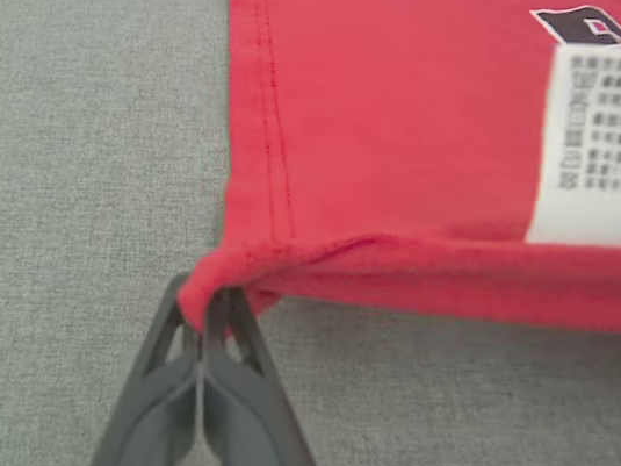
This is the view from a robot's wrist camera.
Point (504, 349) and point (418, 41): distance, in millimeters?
139

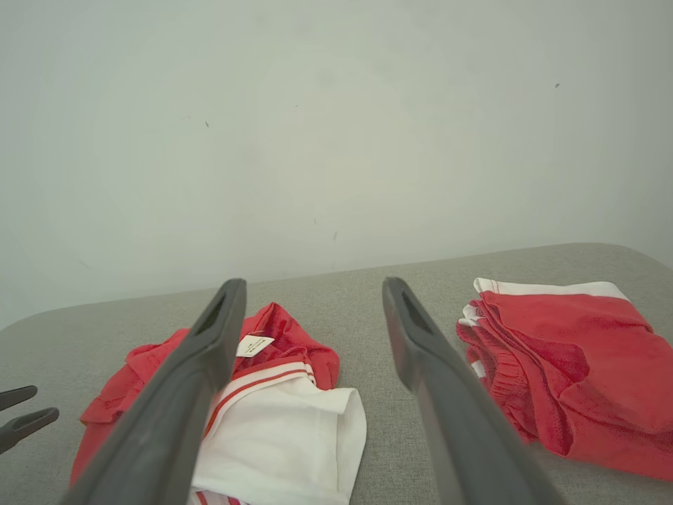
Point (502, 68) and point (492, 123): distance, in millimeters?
79

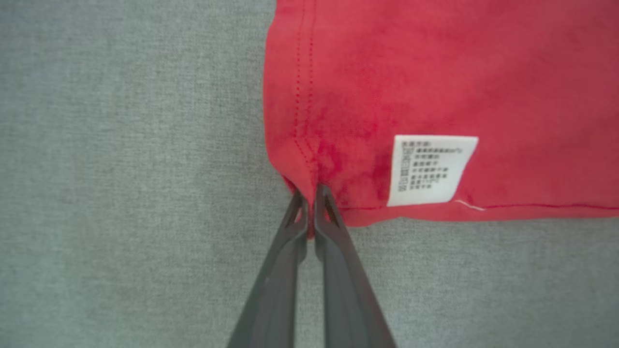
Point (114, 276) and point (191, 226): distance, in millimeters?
42

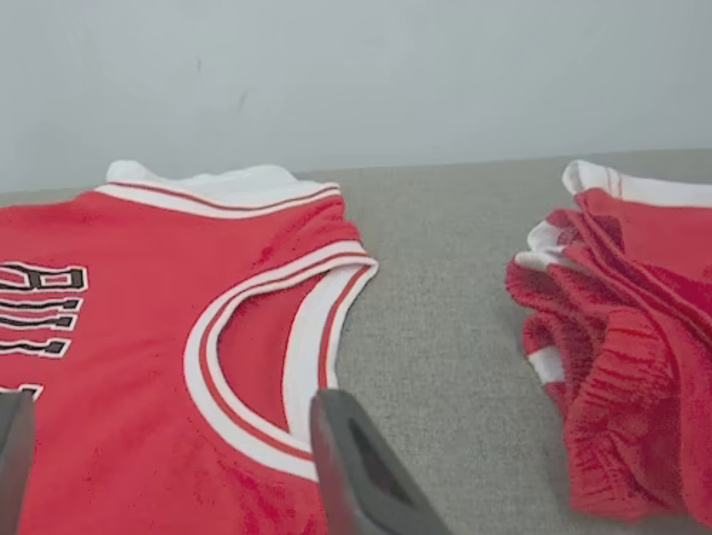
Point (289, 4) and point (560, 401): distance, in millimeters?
407

